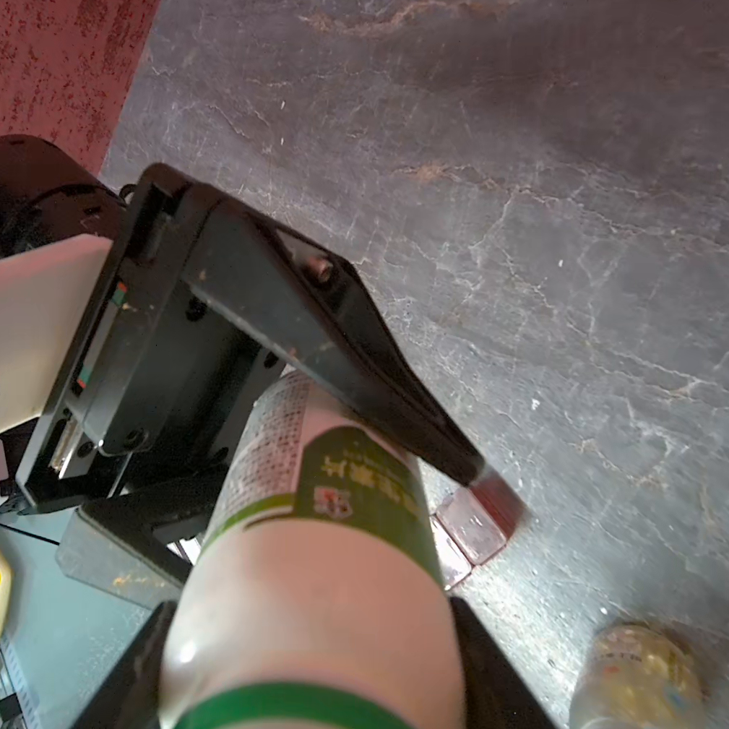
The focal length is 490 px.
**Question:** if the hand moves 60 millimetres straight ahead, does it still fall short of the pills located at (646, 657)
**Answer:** yep

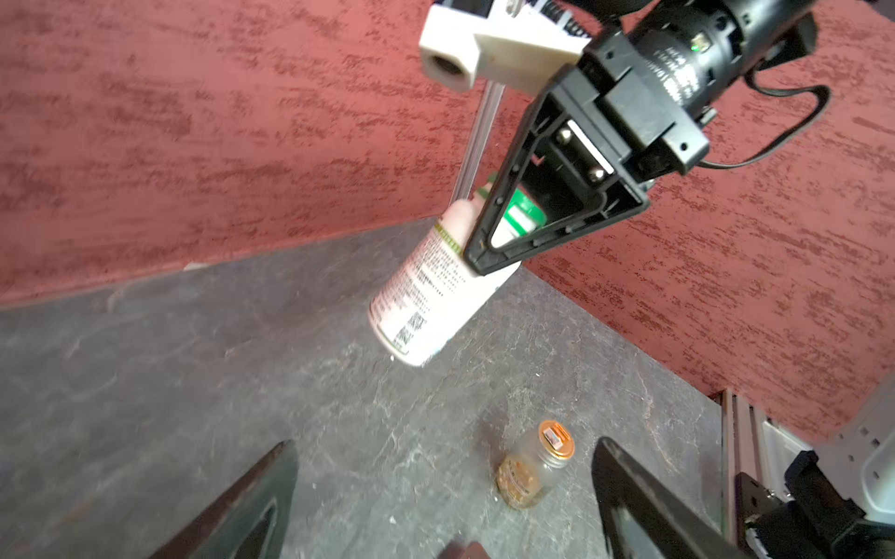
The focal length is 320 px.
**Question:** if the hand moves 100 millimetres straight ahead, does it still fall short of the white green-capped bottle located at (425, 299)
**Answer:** nope

